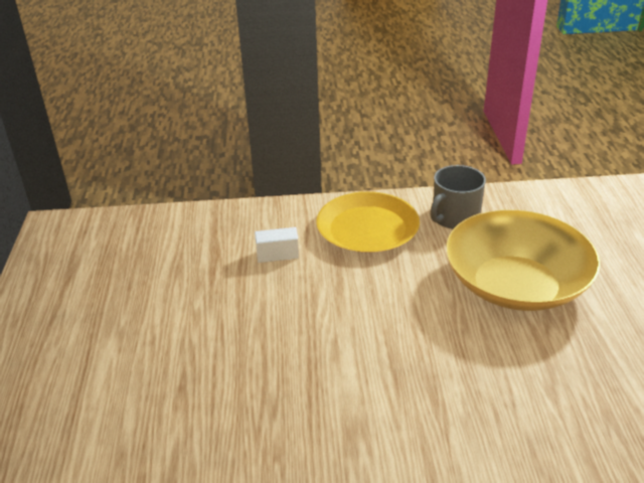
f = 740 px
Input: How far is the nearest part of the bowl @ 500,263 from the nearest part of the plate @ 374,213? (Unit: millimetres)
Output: 71
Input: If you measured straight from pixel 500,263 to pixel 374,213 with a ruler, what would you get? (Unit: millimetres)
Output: 223
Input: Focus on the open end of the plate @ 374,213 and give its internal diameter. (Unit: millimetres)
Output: 156
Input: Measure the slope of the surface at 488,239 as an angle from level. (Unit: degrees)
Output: 43
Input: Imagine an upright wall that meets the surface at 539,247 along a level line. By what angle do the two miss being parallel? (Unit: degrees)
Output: 50
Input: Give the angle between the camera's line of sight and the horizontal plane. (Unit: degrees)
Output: 37
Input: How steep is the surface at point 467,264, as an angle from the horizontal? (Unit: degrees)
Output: 39
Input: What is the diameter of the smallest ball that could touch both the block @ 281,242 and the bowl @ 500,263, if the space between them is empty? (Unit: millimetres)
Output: 219
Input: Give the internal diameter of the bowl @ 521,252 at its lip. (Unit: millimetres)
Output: 205
